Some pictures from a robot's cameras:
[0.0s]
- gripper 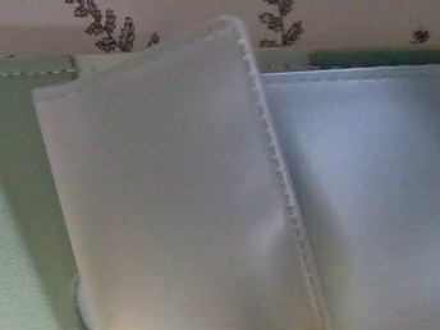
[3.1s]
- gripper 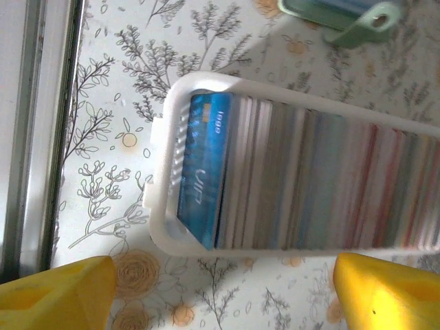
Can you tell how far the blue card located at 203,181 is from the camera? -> In this image, the depth of the blue card located at 203,181 is roughly 157 mm.
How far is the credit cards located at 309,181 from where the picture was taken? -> The range from the camera to the credit cards located at 309,181 is 157 mm.
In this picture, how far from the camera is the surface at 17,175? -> The camera sees the surface at 17,175 at a depth of 156 mm.
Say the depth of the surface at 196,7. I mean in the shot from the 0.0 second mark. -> In camera coordinates, the surface at 196,7 has a depth of 86 mm.
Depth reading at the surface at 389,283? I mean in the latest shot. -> The estimated depth of the surface at 389,283 from the camera is 68 mm.
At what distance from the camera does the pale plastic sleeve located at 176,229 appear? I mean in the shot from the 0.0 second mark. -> The distance from the camera to the pale plastic sleeve located at 176,229 is 85 mm.
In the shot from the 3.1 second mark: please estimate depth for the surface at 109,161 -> From where the picture was taken, the surface at 109,161 is about 172 mm away.
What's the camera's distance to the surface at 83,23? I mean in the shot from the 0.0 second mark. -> The distance from the camera to the surface at 83,23 is 96 mm.
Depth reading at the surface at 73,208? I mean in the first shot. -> The surface at 73,208 is at a depth of 91 mm.
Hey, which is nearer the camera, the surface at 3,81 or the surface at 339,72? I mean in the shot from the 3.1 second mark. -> In the comparison between the surface at 3,81 and the surface at 339,72, the closer to the camera is the surface at 3,81.
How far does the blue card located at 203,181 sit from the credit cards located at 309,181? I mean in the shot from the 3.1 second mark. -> The 3D distance between the credit cards located at 309,181 and the blue card located at 203,181 comes to 62 mm.
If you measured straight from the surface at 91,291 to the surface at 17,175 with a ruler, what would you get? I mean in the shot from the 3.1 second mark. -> The distance from the surface at 91,291 to the surface at 17,175 is 117 mm.
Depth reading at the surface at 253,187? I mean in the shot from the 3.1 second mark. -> The surface at 253,187 has a depth from the camera of 145 mm.
